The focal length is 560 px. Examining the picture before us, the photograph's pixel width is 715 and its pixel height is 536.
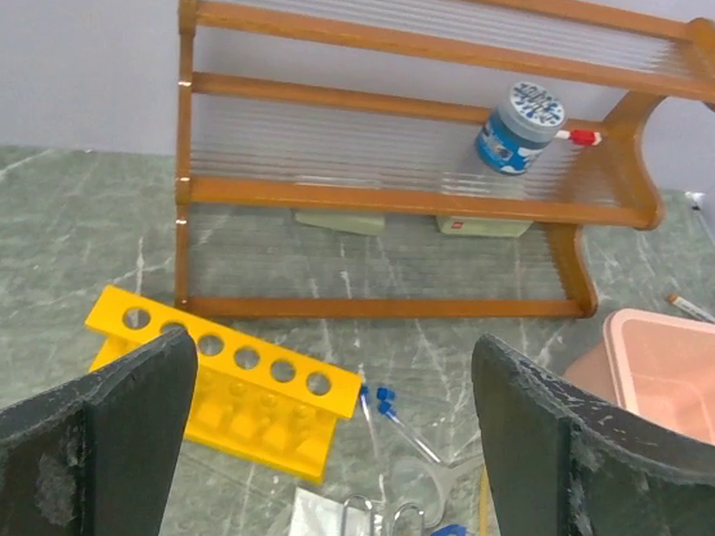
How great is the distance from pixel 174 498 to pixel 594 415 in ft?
1.52

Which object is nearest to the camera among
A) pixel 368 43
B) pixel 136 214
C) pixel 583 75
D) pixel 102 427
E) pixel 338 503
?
pixel 102 427

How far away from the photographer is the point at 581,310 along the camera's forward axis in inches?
26.91

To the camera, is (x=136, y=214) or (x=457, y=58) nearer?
(x=457, y=58)

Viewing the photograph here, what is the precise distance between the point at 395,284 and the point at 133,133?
13.57 inches

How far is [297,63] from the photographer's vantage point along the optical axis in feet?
1.81

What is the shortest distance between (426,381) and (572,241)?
281 millimetres

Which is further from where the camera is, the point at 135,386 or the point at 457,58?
the point at 457,58

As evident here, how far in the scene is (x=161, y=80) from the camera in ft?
1.88

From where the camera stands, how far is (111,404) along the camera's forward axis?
0.10 metres

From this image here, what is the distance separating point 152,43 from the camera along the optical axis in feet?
1.75

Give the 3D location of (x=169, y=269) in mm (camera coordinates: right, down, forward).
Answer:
(-198, 1, 583)

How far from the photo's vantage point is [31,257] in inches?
21.57

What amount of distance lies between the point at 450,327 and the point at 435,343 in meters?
0.03

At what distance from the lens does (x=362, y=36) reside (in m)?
0.41

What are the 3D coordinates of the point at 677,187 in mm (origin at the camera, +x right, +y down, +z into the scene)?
(518, -131, 899)

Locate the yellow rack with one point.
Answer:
[248,395]

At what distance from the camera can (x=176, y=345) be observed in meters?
0.13
